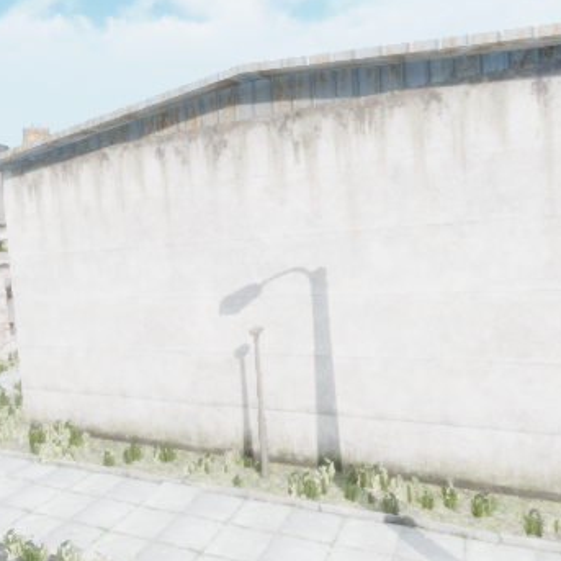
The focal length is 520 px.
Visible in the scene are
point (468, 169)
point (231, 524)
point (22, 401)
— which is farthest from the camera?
point (22, 401)

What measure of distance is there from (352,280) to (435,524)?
476 centimetres

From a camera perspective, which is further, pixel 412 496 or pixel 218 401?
pixel 218 401

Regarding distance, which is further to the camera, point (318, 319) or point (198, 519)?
point (318, 319)

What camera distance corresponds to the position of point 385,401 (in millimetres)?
11473

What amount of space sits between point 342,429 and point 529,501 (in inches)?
141

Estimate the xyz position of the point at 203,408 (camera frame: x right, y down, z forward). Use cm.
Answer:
(-198, 320, 1297)

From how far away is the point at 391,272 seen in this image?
1118 cm

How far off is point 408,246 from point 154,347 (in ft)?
21.9

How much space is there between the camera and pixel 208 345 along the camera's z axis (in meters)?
12.8

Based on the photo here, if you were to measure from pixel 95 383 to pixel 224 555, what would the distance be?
698 centimetres

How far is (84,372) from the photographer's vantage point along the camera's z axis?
46.5 ft

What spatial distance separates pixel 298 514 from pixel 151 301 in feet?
20.2

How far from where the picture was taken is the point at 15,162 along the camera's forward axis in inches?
564

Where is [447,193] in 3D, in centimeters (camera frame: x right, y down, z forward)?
(313, -168, 1071)

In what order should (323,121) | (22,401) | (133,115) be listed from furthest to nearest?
1. (22,401)
2. (133,115)
3. (323,121)

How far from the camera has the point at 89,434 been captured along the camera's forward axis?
1337 centimetres

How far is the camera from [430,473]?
11.3m

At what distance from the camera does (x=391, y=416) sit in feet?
37.6

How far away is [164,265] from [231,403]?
12.4ft

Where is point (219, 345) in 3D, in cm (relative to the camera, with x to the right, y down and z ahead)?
(-153, 159, 1265)

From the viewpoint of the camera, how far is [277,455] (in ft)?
40.7
